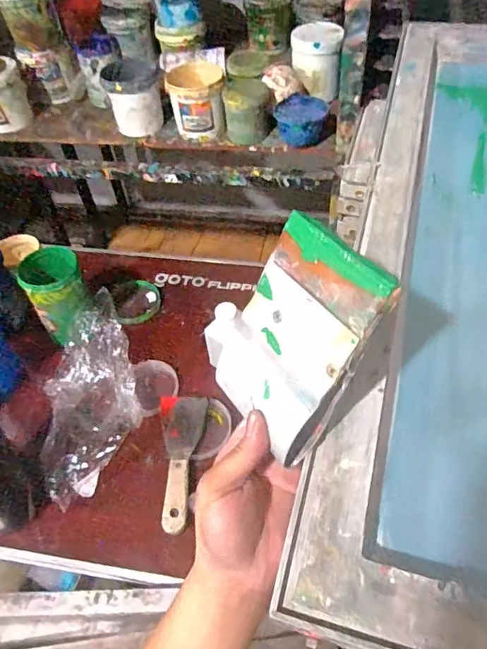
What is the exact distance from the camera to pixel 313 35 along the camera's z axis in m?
1.087

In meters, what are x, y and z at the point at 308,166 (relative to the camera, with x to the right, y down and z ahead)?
(0.143, -0.344, 1.091)

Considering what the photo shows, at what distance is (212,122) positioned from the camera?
1.099 m

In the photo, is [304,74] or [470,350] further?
[304,74]

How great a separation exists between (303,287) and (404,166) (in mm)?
245

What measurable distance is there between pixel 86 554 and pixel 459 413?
59.7cm

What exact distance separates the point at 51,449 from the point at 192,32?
103.0 centimetres

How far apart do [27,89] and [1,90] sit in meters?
0.077

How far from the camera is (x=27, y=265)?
0.796 metres

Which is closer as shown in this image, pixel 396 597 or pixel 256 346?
pixel 396 597

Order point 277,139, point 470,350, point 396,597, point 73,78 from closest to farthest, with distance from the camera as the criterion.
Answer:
point 396,597 < point 470,350 < point 277,139 < point 73,78

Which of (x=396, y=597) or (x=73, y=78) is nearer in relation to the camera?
(x=396, y=597)

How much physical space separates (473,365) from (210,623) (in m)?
0.237

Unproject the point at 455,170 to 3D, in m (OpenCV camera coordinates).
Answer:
(0.205, -0.149, 0.484)

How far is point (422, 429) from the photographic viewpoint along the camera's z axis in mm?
328

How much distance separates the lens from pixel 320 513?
11.10 inches

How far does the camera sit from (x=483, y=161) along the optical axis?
19.19 inches

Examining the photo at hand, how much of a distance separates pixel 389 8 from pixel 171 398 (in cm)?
61.6

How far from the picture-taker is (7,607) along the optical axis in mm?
585

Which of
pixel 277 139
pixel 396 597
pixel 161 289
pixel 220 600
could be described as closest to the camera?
pixel 396 597

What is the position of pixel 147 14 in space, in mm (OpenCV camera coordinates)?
(-259, -835, 1345)

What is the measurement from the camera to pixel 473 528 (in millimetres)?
282

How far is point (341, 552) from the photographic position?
0.269 meters
